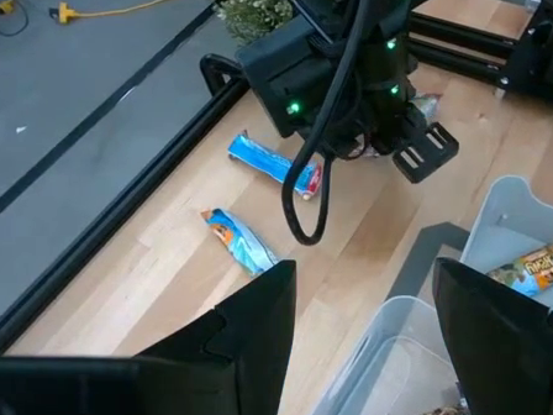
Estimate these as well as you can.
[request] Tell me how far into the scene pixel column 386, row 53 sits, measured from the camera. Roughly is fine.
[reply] 1ft
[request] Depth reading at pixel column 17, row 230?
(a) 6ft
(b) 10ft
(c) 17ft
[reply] (a) 6ft
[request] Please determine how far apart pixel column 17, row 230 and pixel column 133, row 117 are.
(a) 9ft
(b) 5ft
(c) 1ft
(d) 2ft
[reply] (d) 2ft
